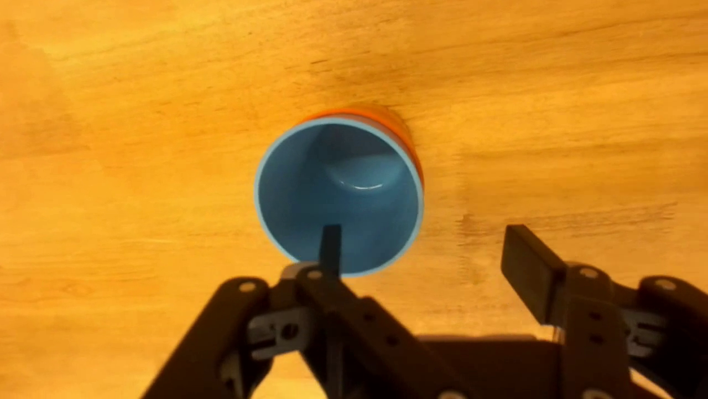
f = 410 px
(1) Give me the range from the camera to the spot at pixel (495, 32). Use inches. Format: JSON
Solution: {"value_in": 9.4}
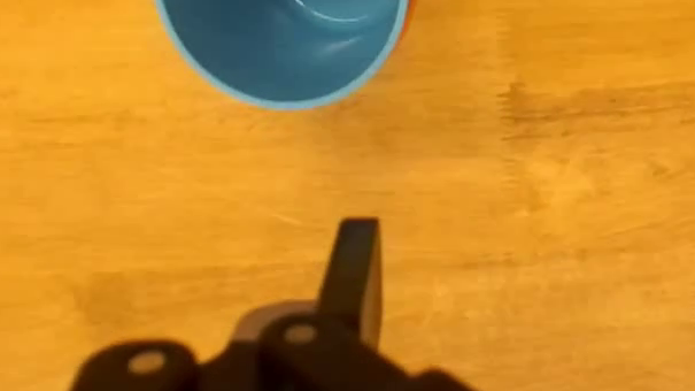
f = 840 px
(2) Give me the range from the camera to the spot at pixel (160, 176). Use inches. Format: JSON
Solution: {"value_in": 15.8}
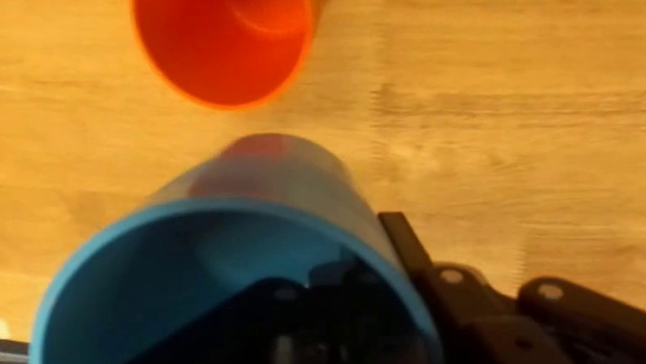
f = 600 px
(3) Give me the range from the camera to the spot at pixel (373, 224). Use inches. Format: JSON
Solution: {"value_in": 5.5}
